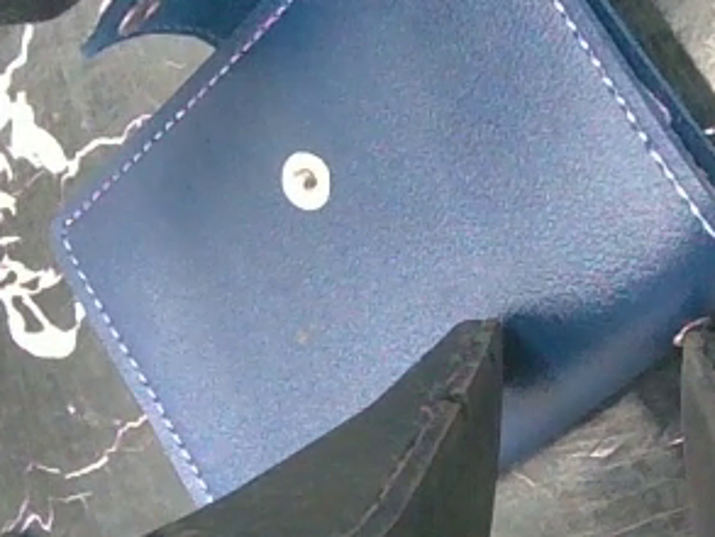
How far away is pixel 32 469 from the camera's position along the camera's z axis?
0.246 meters

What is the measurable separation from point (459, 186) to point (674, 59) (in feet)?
0.119

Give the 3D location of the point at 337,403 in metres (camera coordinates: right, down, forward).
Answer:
(-0.002, 0.021, 0.169)

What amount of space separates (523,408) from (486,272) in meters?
0.020

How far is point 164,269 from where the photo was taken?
18.4 cm

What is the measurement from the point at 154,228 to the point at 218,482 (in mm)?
43

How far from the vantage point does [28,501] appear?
0.249 metres

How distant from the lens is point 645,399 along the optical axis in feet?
0.514

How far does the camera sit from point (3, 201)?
9.47 inches

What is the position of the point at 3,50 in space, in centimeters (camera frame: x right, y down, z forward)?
(-7.0, -4.5, 23.5)

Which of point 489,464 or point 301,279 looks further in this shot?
point 301,279

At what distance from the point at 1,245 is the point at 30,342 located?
0.070 feet

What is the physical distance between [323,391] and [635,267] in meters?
0.057

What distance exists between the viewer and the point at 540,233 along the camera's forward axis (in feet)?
0.470

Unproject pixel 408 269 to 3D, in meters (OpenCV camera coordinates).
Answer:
(0.008, 0.000, 0.157)

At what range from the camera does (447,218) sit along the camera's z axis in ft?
0.497

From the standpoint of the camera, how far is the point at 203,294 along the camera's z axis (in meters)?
0.181

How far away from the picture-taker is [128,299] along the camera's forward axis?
0.625 ft

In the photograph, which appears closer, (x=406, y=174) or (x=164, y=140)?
(x=406, y=174)

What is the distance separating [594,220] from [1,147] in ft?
0.477

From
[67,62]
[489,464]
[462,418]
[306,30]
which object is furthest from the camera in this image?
[67,62]

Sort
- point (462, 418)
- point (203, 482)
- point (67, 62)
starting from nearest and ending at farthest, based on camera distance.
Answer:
point (462, 418) → point (203, 482) → point (67, 62)

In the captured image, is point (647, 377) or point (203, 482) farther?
point (203, 482)
